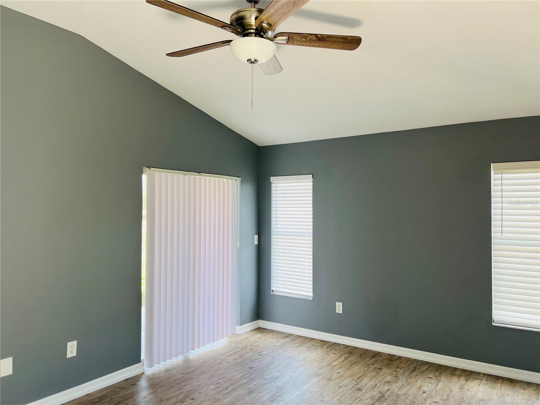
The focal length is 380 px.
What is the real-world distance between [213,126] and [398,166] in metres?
2.05

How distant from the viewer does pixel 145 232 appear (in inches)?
140

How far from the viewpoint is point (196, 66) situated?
3232 millimetres

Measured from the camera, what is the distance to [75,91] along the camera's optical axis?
3074 mm

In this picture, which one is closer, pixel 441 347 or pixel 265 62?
pixel 265 62

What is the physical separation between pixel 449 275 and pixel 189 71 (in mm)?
3044

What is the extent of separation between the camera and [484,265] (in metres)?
3.50

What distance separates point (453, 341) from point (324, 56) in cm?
285

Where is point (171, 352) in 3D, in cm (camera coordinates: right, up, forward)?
(-95, -146, 373)

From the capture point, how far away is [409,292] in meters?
3.88

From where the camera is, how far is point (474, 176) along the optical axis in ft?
11.7

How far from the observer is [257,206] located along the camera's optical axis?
4.98m

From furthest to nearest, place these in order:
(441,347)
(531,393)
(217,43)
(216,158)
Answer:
(216,158), (441,347), (531,393), (217,43)

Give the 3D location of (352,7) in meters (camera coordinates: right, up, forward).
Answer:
(0.48, 1.13, 2.24)

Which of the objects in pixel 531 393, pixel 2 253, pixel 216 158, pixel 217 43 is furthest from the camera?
pixel 216 158

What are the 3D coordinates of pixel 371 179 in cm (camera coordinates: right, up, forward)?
(110, 25, 415)

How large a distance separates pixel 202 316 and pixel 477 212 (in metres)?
2.91

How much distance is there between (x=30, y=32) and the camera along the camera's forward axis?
2781 millimetres

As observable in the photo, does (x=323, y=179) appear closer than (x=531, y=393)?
No

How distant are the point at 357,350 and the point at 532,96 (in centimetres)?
287

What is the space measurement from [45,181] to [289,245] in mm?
2772

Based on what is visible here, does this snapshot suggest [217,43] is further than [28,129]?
No

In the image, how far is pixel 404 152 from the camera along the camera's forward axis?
3949 mm
